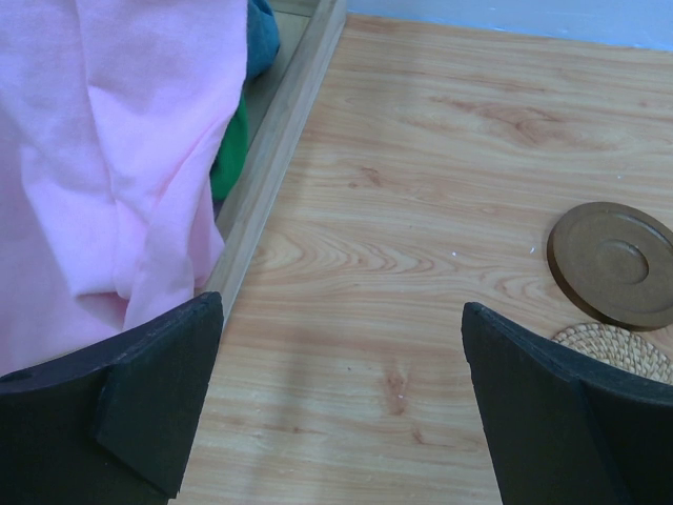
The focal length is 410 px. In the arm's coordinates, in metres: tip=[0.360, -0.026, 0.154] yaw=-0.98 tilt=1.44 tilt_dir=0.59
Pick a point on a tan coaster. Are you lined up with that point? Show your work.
Tan coaster: at (613, 346)
Spot straight below the gripper: (334, 399)
Gap right in the picture ≈ 0.196 m
Gap up in the picture ≈ 0.039 m
Picture right, in the arm's axes = (cos(yaw), sin(yaw)) = (cos(-0.98), sin(-0.98)) = (0.557, -0.830)
Picture up, in the arm's axes = (-sin(yaw), cos(yaw)) = (0.830, 0.557)
Move = gap right × picture right + gap up × picture up = 0.196 × (0.557, -0.830) + 0.039 × (0.830, 0.557) = (0.142, -0.141) m
Target = tip + move = (0.360, -0.026) + (0.142, -0.141) = (0.502, -0.167) m
Distance to move = √(0.142² + (-0.141)²) = 0.200 m
Lined up (within 0.02 m)? 0.200 ≥ 0.02, so no
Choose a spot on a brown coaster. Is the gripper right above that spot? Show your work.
Brown coaster: at (608, 249)
Spot straight below the gripper: (334, 399)
Gap right in the picture ≈ 0.213 m
Gap up in the picture ≈ 0.116 m
Picture right, in the arm's axes = (cos(yaw), sin(yaw)) = (cos(-0.98), sin(-0.98)) = (0.557, -0.830)
Picture up, in the arm's axes = (-sin(yaw), cos(yaw)) = (0.830, 0.557)
Move = gap right × picture right + gap up × picture up = 0.213 × (0.557, -0.830) + 0.116 × (0.830, 0.557) = (0.215, -0.112) m
Target = tip + move = (0.360, -0.026) + (0.215, -0.112) = (0.575, -0.138) m
Distance to move = √(0.215² + (-0.112)²) = 0.242 m
Lined up (within 0.02 m)? 0.242 ≥ 0.02, so no
